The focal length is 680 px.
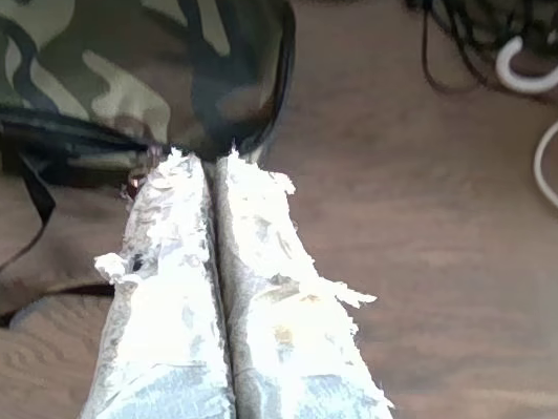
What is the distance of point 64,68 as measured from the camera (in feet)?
1.997

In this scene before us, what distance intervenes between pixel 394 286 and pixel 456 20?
0.354 metres

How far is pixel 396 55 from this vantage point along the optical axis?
863 millimetres

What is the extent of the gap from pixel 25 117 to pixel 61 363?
0.850 feet

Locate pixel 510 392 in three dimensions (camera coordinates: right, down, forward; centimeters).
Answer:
(22.5, 18.3, 72.5)

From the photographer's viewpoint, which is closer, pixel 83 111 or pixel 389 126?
pixel 83 111

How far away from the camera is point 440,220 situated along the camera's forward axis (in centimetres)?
78.7

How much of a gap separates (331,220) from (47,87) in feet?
1.123

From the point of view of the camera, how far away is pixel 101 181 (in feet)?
2.228

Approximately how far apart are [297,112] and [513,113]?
0.249 meters

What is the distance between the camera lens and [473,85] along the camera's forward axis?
857 millimetres

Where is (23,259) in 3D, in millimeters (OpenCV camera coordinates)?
(-282, 56, 710)

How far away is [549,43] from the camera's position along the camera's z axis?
872mm

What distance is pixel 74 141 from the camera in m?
0.609

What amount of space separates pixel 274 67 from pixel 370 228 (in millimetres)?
227

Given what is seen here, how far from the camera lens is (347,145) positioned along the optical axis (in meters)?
0.810

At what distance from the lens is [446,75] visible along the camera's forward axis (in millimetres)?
859

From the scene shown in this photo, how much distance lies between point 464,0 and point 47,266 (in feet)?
1.981

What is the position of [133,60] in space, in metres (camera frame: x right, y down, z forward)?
(-0.138, -0.140, 0.623)
